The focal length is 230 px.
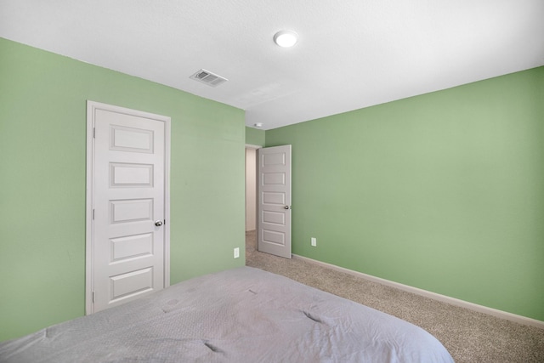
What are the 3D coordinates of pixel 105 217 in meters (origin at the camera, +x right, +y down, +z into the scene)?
(-1.61, 0.35, 2.21)

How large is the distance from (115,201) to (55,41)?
4.60 feet

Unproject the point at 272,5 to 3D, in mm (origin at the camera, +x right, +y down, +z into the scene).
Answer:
(3, -1115, 1440)

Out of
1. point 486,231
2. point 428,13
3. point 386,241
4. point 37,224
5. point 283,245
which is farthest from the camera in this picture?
point 283,245

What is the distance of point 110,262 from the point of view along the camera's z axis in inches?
88.0

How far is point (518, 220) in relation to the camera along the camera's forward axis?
2252 mm

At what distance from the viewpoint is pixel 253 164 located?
23.0 feet

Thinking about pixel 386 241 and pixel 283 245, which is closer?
pixel 386 241

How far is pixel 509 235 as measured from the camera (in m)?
2.30

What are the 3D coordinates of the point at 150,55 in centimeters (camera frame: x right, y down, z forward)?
(-109, -112, 202)

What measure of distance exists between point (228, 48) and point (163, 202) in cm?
177

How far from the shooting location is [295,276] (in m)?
3.37

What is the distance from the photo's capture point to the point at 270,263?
389 centimetres

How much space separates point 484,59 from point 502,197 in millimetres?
1377

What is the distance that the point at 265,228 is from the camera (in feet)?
14.9

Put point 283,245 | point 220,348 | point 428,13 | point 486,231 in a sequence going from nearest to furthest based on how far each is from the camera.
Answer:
point 220,348 < point 428,13 < point 486,231 < point 283,245

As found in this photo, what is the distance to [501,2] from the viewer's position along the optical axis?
1430 mm

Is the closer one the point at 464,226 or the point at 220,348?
the point at 220,348

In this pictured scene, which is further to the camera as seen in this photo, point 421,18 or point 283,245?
point 283,245

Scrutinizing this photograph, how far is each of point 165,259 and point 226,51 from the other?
2.26 m

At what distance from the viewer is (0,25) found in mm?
1619

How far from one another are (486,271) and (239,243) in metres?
2.92

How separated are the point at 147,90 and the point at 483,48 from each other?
3.20 metres
